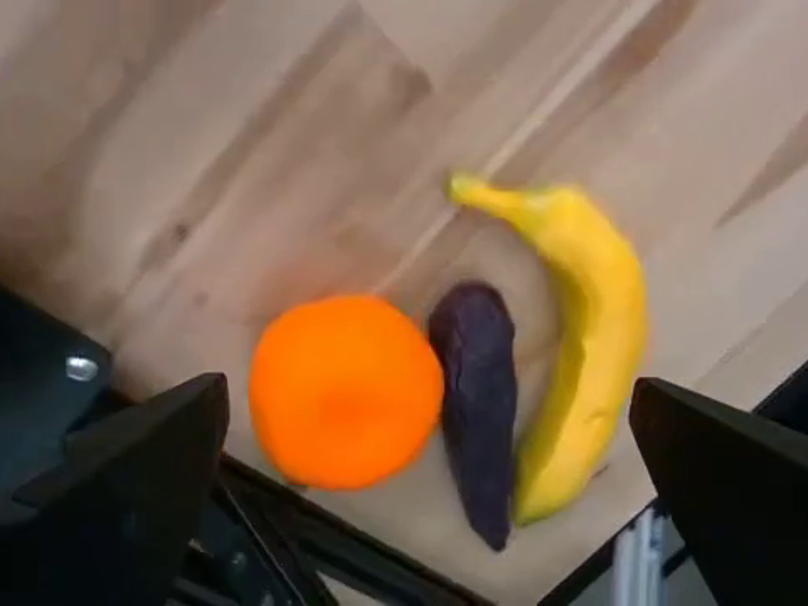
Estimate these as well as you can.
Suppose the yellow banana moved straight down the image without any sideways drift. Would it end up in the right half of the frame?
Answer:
yes
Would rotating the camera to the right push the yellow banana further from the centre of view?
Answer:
no
